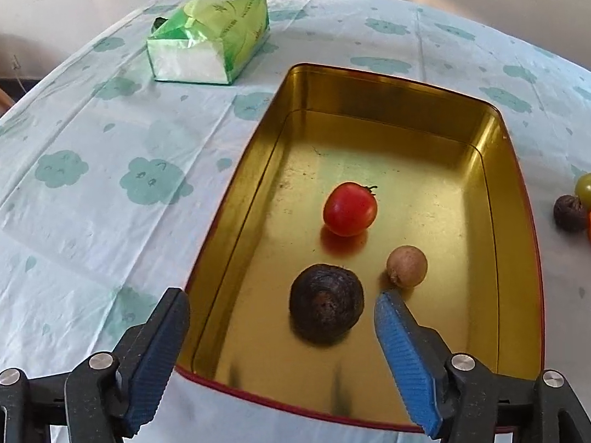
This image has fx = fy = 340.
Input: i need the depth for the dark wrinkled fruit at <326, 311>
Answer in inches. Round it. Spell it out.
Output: six inches
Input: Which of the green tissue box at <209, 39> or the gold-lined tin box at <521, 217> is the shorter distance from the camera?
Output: the gold-lined tin box
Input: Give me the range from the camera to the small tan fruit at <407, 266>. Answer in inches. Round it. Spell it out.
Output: seven inches
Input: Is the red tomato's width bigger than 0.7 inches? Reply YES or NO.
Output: YES
